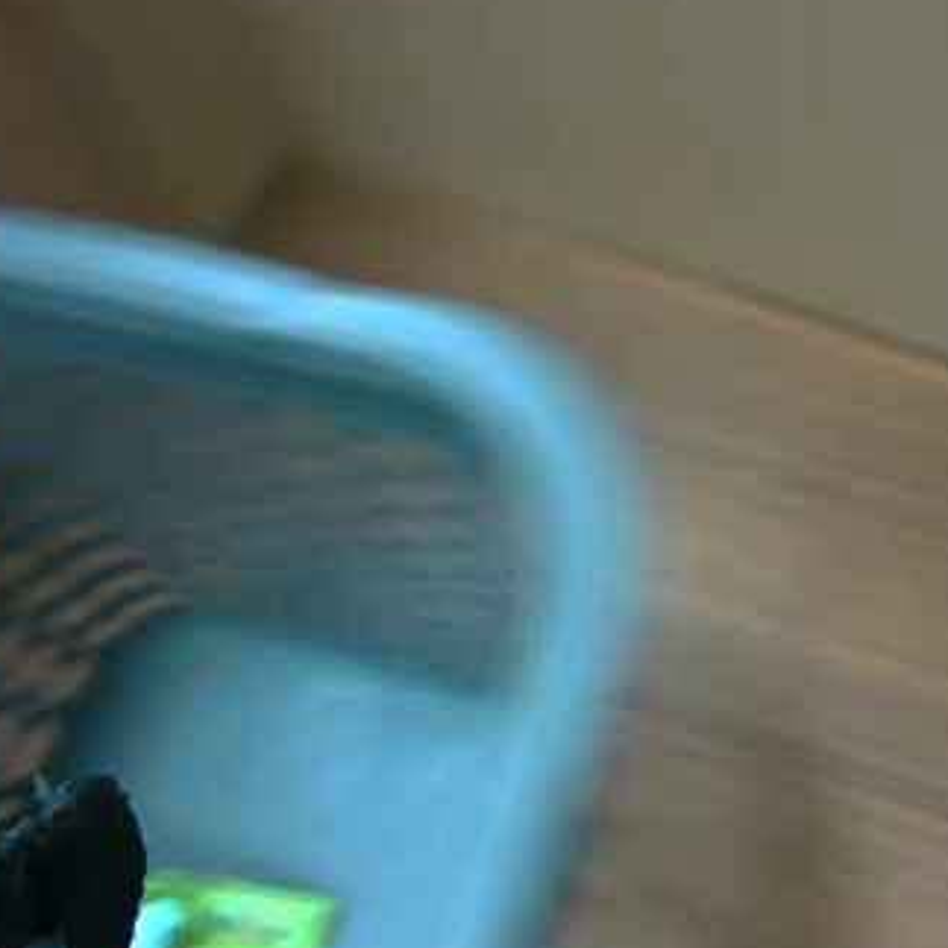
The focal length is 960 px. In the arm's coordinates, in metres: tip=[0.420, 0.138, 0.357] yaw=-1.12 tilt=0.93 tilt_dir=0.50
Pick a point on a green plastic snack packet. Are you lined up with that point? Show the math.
Green plastic snack packet: at (253, 928)
Going straight down, the gripper lands at: (663, 945)
Offset right in the picture ~ -0.171 m
Offset up in the picture ~ 0.003 m
Picture right, in the arm's axes = (cos(yaw), sin(yaw)) = (cos(-1.12), sin(-1.12)) = (0.436, -0.900)
Picture up, in the arm's axes = (-sin(yaw), cos(yaw)) = (0.900, 0.436)
Move = offset right * picture right + offset up * picture up = -0.171 * (0.436, -0.900) + 0.003 * (0.900, 0.436) = (-0.072, 0.155) m
Target = tip + move = (0.420, 0.138) + (-0.072, 0.155) = (0.348, 0.293) m
Distance to move = sqrt((-0.072)**2 + 0.155**2) = 0.171 m
Lined up (within 0.02 m)? 0.171 >= 0.02, so no
